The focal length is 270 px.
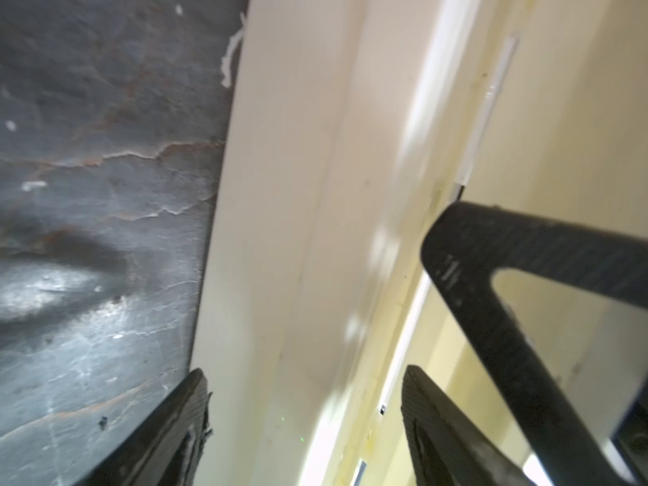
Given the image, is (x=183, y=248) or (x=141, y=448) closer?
(x=141, y=448)

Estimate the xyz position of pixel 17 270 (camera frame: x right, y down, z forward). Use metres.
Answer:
(-0.087, 0.007, 0.071)

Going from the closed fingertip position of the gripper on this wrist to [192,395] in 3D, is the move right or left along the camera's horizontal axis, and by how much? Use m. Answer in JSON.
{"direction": "left", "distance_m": 0.034}

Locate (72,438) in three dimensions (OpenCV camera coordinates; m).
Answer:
(-0.096, 0.070, 0.099)

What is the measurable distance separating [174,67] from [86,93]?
2.7cm

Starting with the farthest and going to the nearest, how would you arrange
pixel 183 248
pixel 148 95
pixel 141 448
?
1. pixel 183 248
2. pixel 148 95
3. pixel 141 448

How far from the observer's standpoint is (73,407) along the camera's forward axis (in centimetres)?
9.6

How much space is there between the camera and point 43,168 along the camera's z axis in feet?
0.224

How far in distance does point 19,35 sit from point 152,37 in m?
0.031

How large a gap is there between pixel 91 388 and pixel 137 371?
1.6 cm

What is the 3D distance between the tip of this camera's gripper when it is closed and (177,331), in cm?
6.6

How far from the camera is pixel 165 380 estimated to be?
0.413ft

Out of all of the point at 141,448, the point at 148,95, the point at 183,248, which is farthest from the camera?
the point at 183,248

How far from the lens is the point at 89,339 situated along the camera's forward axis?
0.304ft

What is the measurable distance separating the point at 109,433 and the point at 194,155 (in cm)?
11.5

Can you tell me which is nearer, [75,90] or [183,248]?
[75,90]

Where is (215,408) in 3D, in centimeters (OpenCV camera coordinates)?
(-4.9, 6.9, 12.1)

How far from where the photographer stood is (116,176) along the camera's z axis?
0.270ft

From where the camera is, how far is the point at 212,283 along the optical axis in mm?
115

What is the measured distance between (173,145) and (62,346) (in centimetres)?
7.4

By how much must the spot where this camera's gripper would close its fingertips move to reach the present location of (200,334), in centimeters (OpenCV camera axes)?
(-5.1, -0.7, 2.8)

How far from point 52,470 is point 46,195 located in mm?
98

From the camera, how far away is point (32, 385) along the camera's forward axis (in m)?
0.083

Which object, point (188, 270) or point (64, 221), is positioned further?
point (188, 270)

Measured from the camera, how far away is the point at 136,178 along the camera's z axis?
8.7 centimetres

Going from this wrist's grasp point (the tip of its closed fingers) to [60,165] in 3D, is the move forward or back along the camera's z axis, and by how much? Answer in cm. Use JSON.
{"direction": "back", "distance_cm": 2.6}

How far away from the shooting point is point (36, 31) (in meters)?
0.059
